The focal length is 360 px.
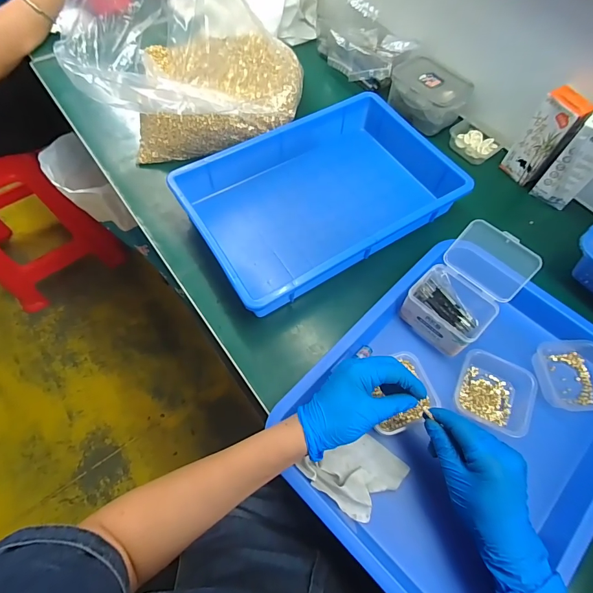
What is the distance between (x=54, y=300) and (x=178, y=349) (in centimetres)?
52.2

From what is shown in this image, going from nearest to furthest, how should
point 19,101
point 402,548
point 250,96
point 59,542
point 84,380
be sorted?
point 59,542 < point 402,548 < point 250,96 < point 19,101 < point 84,380

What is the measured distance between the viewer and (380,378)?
336mm

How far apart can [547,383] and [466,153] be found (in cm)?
39.9

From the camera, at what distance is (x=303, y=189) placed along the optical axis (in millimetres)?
579

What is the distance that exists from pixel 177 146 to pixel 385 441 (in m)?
0.520

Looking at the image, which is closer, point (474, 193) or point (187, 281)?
point (187, 281)

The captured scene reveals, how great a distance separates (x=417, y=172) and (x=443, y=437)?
41.5cm

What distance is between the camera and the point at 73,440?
1.147 m

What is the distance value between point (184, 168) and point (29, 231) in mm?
1377

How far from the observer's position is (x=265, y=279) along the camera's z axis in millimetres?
504

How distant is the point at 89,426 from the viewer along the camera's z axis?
116.4 centimetres

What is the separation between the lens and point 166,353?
1281mm

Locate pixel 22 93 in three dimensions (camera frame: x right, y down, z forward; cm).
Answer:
(-70.9, -52.6, 94.2)

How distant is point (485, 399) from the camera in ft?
1.397

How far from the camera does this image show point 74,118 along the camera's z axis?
627mm

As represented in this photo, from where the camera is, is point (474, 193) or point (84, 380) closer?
point (474, 193)

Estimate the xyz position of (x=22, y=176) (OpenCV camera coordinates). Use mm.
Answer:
(-796, -349, 1054)

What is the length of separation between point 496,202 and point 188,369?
3.416ft

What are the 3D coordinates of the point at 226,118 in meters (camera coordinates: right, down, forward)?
(-0.105, -0.269, 0.549)

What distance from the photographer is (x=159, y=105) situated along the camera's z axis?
464mm

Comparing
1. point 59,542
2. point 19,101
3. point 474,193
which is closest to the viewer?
point 59,542

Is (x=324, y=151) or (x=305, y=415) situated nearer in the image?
(x=305, y=415)
